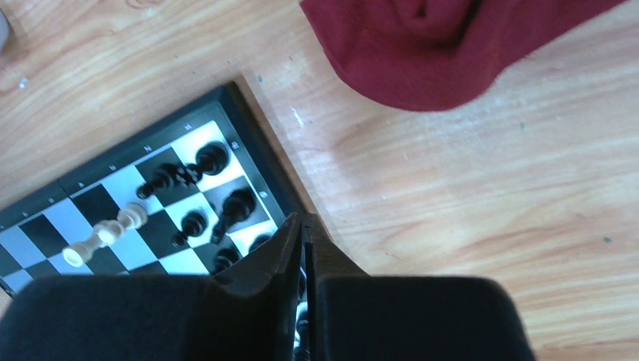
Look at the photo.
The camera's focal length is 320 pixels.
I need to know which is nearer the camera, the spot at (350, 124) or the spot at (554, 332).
The spot at (350, 124) is closest.
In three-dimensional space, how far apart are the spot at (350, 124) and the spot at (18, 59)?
roughly 20.8cm
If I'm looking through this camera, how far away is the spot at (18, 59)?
That's 19.8cm.
